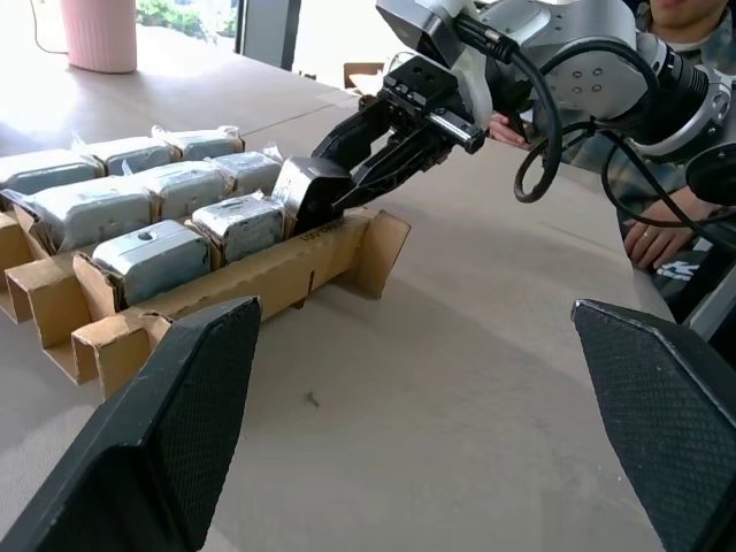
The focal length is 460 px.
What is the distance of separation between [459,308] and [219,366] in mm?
223

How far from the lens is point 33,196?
19.2cm

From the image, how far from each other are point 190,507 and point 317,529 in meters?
0.098

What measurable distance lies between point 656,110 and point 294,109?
0.391 m

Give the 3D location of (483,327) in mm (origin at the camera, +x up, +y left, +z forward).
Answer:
(-29, -69, 274)

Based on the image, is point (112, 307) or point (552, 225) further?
point (552, 225)

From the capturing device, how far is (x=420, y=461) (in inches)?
7.21

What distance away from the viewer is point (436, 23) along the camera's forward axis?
241 mm

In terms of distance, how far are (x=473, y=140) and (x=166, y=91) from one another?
1.338ft

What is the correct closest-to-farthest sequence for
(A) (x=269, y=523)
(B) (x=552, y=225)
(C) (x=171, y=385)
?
(C) (x=171, y=385)
(A) (x=269, y=523)
(B) (x=552, y=225)

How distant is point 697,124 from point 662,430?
31.8cm

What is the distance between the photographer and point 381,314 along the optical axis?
260mm

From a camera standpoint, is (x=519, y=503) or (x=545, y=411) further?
(x=545, y=411)

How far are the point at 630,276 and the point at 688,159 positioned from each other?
10.7 centimetres

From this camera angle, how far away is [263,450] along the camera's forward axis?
17.0 cm

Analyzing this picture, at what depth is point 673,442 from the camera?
0.068 metres

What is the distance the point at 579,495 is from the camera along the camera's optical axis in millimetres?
189

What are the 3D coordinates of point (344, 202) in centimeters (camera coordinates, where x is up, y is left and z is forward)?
(4.4, 1.4, 25.8)

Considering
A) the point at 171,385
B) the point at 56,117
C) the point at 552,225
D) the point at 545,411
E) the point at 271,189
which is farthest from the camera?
the point at 552,225

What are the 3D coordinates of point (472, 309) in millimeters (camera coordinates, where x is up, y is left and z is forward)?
(-19, -65, 287)

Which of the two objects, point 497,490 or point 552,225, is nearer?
point 497,490

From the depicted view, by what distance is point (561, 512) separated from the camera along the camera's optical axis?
0.589 ft

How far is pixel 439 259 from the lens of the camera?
0.332 meters
